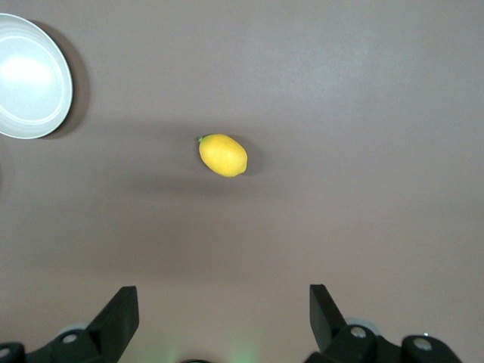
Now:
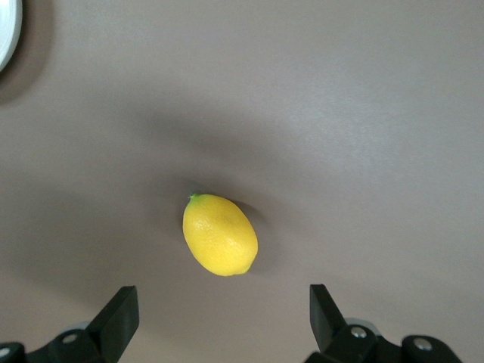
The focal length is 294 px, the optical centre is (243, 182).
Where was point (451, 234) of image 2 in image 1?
[360, 103]
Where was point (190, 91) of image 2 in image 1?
[182, 77]
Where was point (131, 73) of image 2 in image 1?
[146, 80]
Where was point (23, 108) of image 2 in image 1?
[91, 124]
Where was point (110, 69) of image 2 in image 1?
[133, 82]
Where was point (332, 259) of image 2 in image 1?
[299, 145]
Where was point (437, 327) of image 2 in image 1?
[375, 163]
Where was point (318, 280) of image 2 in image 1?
[296, 161]
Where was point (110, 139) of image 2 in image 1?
[147, 123]
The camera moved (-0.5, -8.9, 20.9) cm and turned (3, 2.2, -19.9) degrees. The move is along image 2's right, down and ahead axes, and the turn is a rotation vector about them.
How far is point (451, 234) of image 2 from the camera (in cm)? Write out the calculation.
Match in image 1: (360, 103)
Lens distortion: small
With the camera's turn undone = (360, 103) rotated by (-3, -2.2, 19.9) degrees = (363, 161)
Disparity in x = 363 − 451 = -88 px
Pixels from centre = 363 − 243 = 120 px
Depth = (focal length × move right − pixels from centre × move ahead) ÷ disparity = (294 × (-0.5) − 120 × 20.9) ÷ (-88) = (-147 − 2508) ÷ (-88) = -2655 ÷ (-88) = 30.2 cm
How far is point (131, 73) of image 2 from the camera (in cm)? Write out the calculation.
Match in image 1: (146, 80)
Lens distortion: small
With the camera's turn undone = (146, 80) rotated by (-3, -2.2, 19.9) degrees = (173, 67)
Disparity in x = 173 − 131 = 42 px
Pixels from centre = 173 − 243 = -70 px
Depth = (focal length × move right − pixels from centre × move ahead) ÷ disparity = (294 × (-0.5) − (-70) × 20.9) ÷ 42 = (-147 − (-1463)) ÷ 42 = 1316 ÷ 42 = 31.3 cm
